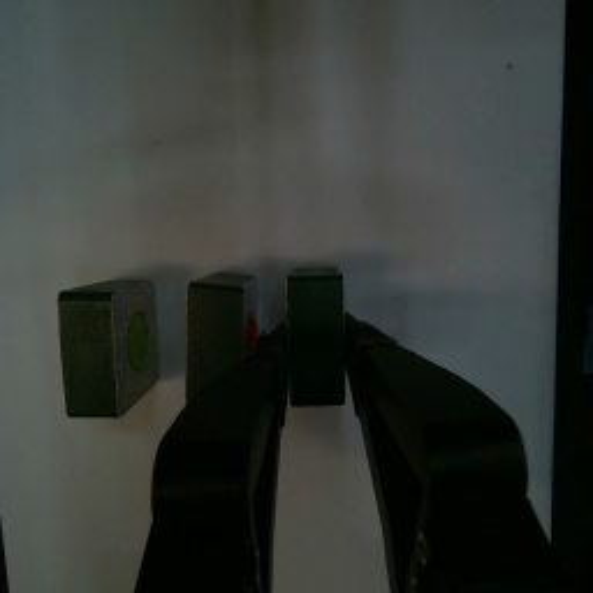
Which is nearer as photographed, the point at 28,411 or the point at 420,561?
the point at 420,561

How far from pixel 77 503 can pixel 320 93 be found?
19.2 cm

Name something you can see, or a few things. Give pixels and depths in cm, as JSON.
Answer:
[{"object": "white cutting board", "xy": [455, 163], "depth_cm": 16.1}]

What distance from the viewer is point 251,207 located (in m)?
0.166

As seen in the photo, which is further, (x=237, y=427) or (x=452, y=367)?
(x=452, y=367)

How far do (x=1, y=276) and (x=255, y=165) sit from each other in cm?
13.1

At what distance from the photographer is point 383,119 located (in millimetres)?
161

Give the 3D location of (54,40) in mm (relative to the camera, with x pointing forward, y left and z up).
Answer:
(163, 111, 88)

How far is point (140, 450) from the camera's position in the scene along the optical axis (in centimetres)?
17.9

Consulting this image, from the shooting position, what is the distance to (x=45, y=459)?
0.181 metres

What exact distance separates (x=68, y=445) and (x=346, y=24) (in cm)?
20.1

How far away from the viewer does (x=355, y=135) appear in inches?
6.38

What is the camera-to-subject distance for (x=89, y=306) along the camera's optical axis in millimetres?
137

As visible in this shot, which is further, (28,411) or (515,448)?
(28,411)

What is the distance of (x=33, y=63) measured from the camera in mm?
165

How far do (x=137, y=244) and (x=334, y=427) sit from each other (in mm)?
114

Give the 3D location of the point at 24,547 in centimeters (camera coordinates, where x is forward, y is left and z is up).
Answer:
(18.6, 14.2, -9.7)

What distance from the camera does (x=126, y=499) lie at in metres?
0.181
